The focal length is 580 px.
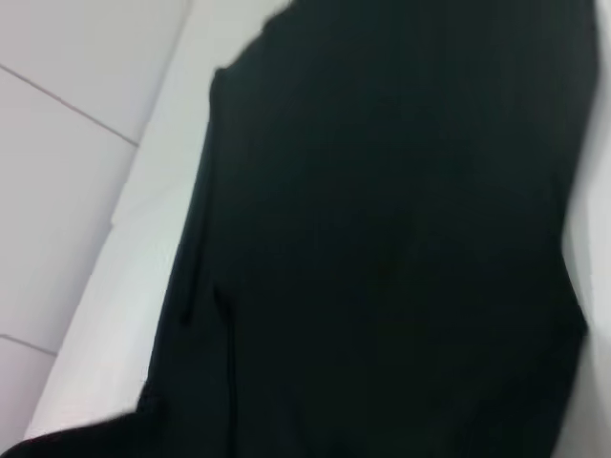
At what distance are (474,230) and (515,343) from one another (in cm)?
7.1

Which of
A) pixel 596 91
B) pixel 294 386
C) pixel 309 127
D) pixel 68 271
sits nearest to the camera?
pixel 596 91

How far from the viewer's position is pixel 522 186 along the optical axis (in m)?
0.32

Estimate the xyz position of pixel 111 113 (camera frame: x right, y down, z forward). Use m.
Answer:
(-0.363, -0.214, 1.057)

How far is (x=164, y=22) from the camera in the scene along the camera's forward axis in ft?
3.85

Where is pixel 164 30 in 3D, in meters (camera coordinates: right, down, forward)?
(-0.294, -0.404, 1.169)

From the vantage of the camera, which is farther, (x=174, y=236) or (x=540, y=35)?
(x=174, y=236)

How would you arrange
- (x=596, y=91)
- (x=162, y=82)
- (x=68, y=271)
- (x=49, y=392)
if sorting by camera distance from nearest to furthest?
(x=596, y=91) → (x=49, y=392) → (x=68, y=271) → (x=162, y=82)

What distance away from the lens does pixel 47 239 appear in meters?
0.94

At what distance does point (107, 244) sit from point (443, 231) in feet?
2.37

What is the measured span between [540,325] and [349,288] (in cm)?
13.5

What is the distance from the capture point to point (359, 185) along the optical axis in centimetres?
43.5

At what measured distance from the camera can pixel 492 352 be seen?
11.50 inches

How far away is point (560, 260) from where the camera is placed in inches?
11.50

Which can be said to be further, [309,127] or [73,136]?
[73,136]

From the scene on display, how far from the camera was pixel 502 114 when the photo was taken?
354 mm

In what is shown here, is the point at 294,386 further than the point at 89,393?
No

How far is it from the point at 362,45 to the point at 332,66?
0.04 meters

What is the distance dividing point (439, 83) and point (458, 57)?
0.02 metres

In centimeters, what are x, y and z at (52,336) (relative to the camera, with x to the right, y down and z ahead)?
(-41.0, 16.7, 92.8)

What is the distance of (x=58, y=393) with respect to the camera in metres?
0.79

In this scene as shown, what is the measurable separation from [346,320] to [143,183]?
2.103 feet

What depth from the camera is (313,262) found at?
43.4cm
